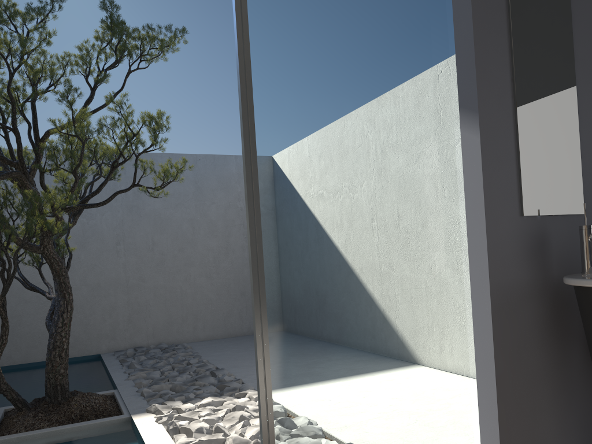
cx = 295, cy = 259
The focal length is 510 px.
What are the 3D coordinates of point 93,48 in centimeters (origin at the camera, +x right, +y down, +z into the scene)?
(-150, -156, 379)

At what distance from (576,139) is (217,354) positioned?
5.00 m

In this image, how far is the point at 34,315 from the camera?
21.6 ft

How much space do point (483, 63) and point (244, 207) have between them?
608 centimetres

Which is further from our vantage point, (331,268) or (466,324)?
(466,324)

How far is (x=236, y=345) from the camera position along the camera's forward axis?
6.90 metres

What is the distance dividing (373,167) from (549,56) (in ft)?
3.01

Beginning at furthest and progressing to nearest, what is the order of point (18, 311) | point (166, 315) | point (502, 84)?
point (166, 315), point (18, 311), point (502, 84)

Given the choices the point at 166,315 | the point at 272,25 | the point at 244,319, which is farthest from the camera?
the point at 244,319

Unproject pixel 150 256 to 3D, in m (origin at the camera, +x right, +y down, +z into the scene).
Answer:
(-2.06, -0.04, 7.22)

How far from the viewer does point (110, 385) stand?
16.9ft

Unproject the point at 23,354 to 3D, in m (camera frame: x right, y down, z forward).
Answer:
(-3.48, 1.22, 6.53)

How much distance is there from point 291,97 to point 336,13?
0.37 meters

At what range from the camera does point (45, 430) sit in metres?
3.67

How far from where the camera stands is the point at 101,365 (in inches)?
250

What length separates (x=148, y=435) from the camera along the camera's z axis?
3395mm

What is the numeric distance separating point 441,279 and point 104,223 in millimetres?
5962

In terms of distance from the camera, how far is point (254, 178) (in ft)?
5.40

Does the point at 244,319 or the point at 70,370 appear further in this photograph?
the point at 244,319

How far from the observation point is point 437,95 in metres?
1.98

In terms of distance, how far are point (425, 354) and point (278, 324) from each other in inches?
24.3

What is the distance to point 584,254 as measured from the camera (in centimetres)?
196

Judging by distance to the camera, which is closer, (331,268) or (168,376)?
(331,268)
